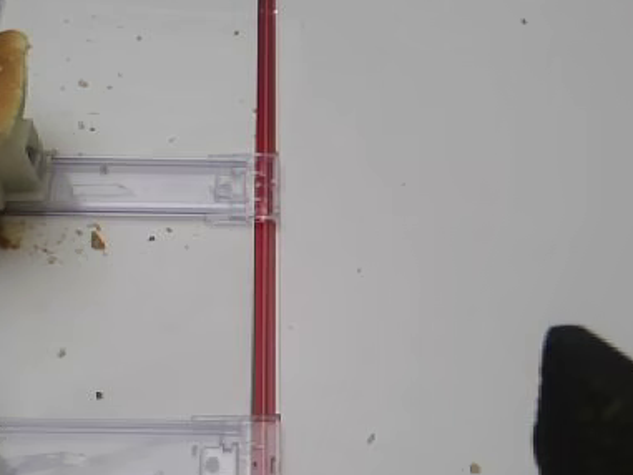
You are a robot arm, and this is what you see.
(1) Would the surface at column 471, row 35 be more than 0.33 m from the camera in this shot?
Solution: yes
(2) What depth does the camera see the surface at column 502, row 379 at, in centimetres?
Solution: ~35.0 cm
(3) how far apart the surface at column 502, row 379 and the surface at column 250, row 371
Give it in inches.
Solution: ~4.1 in
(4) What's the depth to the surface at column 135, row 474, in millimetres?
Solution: ~320 mm
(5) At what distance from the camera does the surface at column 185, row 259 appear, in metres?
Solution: ~0.370 m
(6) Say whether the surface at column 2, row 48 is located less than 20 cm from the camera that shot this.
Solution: no
